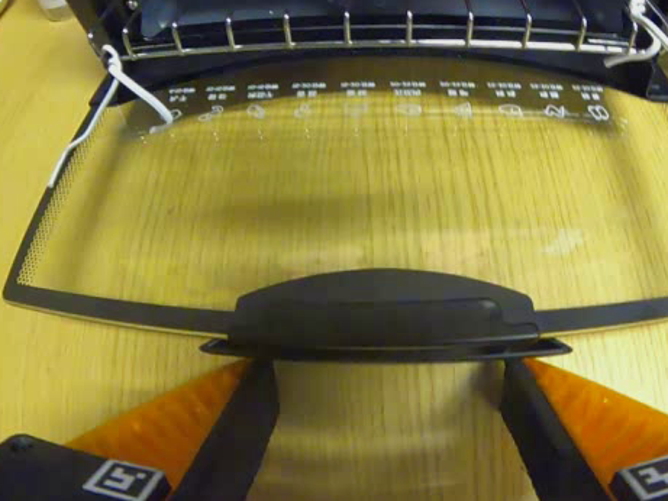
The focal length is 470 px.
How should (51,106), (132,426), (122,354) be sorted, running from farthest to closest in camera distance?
(51,106), (122,354), (132,426)

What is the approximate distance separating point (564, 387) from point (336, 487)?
0.082 metres

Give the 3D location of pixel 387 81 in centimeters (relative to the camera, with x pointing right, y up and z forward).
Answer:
(2.2, 8.4, 19.3)

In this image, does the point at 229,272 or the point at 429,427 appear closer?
the point at 429,427

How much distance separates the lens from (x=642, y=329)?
0.140m

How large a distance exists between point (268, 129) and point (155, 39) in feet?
0.252

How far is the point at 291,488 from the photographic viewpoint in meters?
0.144

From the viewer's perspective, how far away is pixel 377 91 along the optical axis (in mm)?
192

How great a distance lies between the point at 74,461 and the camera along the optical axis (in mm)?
80

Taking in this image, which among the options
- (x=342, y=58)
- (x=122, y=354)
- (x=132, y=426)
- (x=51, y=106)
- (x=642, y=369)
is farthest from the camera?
(x=51, y=106)

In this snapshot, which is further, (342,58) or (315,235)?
(342,58)

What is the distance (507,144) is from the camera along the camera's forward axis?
17.4cm

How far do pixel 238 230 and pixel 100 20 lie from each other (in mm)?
125

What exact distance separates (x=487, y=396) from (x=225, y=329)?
9.3 centimetres

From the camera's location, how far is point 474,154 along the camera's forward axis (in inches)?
6.89

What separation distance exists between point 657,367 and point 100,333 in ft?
0.684

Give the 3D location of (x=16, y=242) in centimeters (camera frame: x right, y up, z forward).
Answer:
(-15.7, -0.3, 19.7)

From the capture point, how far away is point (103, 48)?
0.179 metres

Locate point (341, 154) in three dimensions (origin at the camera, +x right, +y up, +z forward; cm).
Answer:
(0.3, 4.4, 18.4)

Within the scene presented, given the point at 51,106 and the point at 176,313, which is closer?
the point at 176,313

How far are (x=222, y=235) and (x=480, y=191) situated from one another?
100mm

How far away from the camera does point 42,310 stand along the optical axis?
0.180 m

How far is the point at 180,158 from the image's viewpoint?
19.7cm
